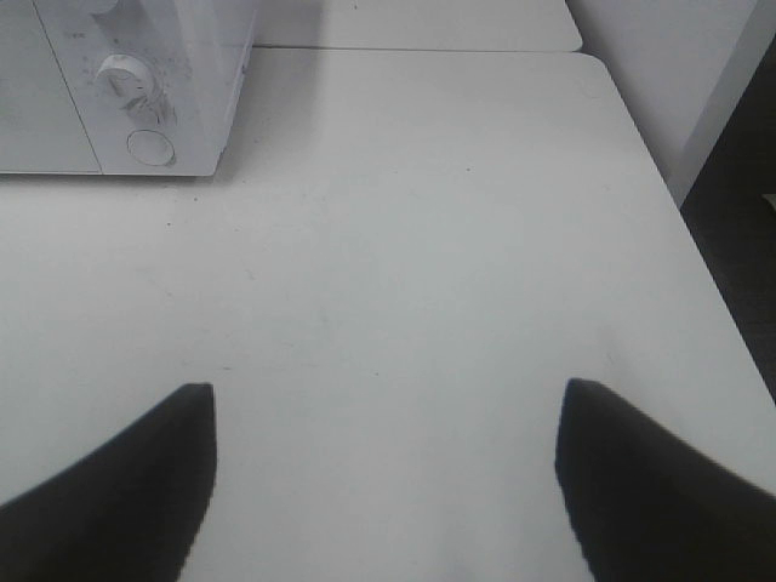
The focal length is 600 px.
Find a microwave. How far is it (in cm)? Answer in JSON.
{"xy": [117, 85], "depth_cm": 43.0}
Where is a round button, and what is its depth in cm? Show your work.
Position in the image: (149, 146)
Edge pixels: (127, 147), (173, 147)
Size in pixels = 173 − 127 = 46 px
Physical size ≈ 3.6 cm
Depth = focal length × physical size ÷ size in pixels = 600 × 3.6 ÷ 46 = 47.0 cm
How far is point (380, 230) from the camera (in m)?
0.496
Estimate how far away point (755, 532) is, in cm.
6.9
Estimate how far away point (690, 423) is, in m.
0.385
